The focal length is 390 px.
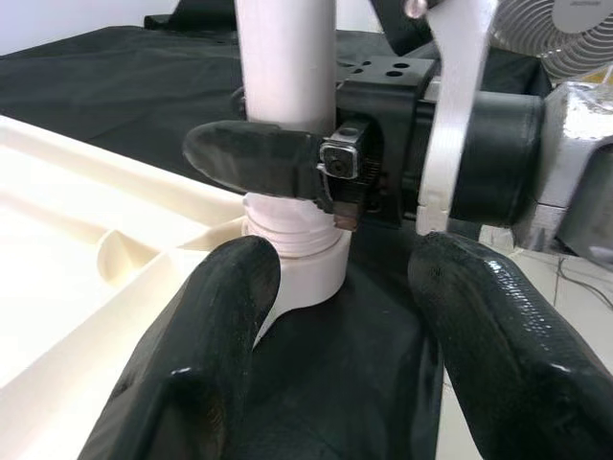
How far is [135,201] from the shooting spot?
0.795ft

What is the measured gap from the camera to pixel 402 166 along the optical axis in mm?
129

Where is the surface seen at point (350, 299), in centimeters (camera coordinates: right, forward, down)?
(2.0, 20.3, 3.5)

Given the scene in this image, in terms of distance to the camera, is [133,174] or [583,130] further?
[133,174]

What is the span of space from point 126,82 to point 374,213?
408 millimetres

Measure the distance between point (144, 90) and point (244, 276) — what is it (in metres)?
0.415

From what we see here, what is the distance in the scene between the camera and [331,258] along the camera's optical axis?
186 mm

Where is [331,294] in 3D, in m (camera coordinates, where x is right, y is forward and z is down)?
(0.011, 0.203, 0.033)

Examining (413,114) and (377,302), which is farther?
(377,302)

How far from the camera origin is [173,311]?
2.55 inches

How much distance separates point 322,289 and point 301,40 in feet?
0.376

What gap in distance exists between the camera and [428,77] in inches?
5.09

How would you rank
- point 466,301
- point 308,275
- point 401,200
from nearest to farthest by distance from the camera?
1. point 466,301
2. point 401,200
3. point 308,275

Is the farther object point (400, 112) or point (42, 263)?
point (42, 263)

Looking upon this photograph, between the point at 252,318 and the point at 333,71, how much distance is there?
9.3cm

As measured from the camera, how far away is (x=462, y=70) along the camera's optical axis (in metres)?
0.104

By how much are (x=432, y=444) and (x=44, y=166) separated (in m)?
0.305

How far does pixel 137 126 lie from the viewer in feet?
1.154

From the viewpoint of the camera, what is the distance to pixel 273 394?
165mm

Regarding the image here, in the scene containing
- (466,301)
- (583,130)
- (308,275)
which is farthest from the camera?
(308,275)

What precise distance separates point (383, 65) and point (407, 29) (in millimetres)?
18

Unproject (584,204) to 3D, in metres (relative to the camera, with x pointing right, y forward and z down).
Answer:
(0.074, 0.106, -0.007)

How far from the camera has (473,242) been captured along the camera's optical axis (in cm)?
8.3
